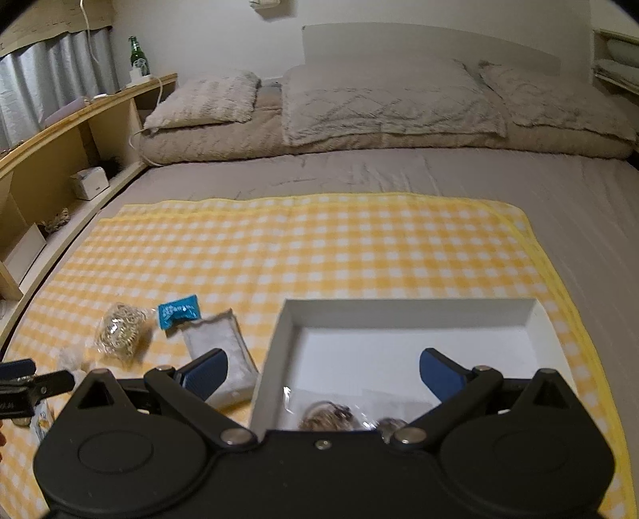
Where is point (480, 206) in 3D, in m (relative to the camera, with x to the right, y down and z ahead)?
(0.309, -0.144, 0.530)

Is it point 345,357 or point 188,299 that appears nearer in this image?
point 345,357

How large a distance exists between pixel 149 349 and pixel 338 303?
0.899 ft

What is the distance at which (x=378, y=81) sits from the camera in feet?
2.595

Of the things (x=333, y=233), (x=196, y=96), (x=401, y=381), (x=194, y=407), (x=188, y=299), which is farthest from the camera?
(x=196, y=96)

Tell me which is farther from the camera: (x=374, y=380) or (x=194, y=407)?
(x=374, y=380)

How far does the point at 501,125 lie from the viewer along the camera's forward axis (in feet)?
2.378

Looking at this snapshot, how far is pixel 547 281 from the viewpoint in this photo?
377 mm

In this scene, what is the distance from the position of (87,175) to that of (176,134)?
328 millimetres

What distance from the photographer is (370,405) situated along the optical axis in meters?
0.269

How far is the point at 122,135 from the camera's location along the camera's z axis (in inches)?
31.14

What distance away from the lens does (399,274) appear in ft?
1.389

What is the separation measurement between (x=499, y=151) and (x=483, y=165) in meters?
0.154

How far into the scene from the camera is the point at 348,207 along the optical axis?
1.850 feet

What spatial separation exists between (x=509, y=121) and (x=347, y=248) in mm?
759

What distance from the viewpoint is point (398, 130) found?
0.772m

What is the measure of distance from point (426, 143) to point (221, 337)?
0.772 m

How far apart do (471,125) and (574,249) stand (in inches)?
20.45

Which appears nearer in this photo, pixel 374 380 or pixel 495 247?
pixel 374 380

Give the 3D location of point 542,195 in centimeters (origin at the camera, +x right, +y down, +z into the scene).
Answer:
(52.4, -20.0, 56.1)

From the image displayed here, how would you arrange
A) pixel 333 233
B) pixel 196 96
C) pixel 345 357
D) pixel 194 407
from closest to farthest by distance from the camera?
1. pixel 194 407
2. pixel 345 357
3. pixel 333 233
4. pixel 196 96

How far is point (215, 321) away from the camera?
1.207 feet

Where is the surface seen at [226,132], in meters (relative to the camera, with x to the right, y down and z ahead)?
(-0.313, -0.455, 0.814)
